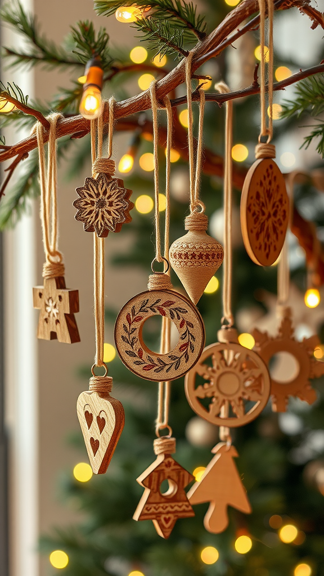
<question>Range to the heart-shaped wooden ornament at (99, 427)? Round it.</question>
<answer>~29 in.</answer>
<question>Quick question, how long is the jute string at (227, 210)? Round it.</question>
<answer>~9 in.</answer>
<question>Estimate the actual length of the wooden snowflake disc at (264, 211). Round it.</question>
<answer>~4 in.</answer>
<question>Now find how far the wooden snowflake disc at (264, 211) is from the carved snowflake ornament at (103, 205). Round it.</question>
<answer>~5 in.</answer>
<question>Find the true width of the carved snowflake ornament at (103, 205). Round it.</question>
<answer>~2 in.</answer>
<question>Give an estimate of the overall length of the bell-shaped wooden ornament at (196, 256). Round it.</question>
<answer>~3 in.</answer>
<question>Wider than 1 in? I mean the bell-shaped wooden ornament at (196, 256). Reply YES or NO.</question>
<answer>YES.</answer>
